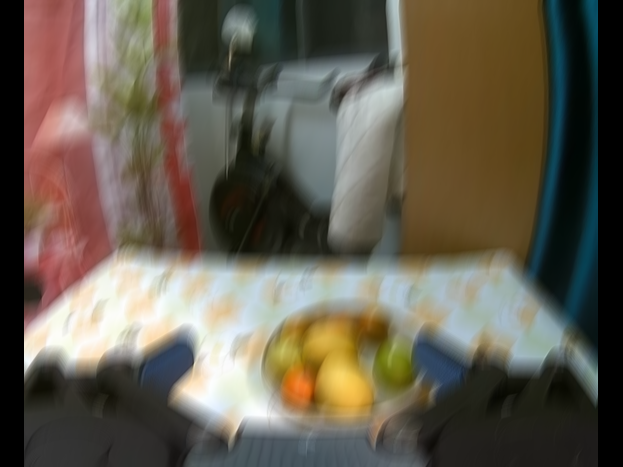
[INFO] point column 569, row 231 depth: 50.2 centimetres
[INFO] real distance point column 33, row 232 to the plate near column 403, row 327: 107.1 centimetres
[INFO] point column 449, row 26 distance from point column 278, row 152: 121.3 centimetres
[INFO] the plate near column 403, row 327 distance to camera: 42.0 centimetres
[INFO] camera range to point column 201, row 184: 170.8 centimetres
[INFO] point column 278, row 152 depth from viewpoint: 168.4 centimetres
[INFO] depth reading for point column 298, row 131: 159.1 centimetres
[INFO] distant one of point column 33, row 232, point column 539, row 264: point column 33, row 232
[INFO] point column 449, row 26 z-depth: 55.7 centimetres
